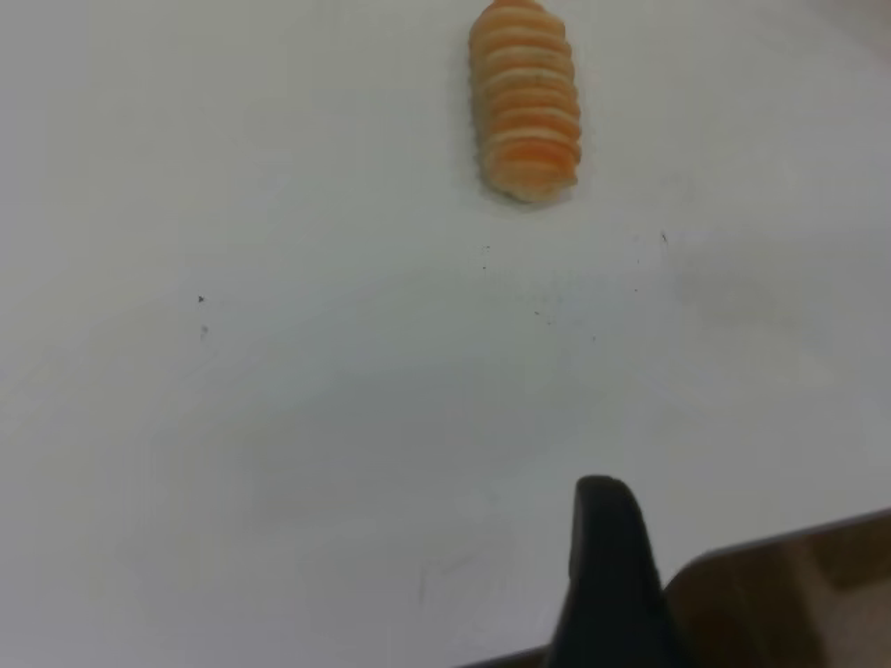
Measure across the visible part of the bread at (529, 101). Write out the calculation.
Physical size ≈ 6.6 cm
Opposite edges: (471, 105), (577, 98)
Size in the image = √((577 - 471)² + (105 - 98)²) = 106 px
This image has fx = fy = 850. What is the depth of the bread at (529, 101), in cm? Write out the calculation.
Distance = focal length × physical size / size in the image = 850 × 6.6 / 106 = 52.9 cm
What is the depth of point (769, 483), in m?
0.43
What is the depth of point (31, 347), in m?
0.48
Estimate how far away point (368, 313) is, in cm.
48.1
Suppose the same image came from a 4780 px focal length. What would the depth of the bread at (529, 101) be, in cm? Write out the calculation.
Distance = focal length × physical size / size in the image = 4780 × 6.6 / 106 = 297.6 cm
